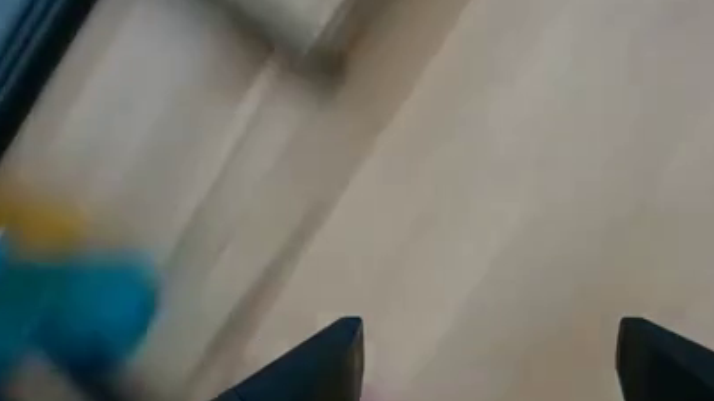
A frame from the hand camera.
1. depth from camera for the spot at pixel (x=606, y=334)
26.9 cm from the camera.
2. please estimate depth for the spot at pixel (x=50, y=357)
About 36.9 cm.
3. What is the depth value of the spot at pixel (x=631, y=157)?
About 27.8 cm from the camera.
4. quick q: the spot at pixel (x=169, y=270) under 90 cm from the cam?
yes
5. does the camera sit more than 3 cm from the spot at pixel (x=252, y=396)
yes
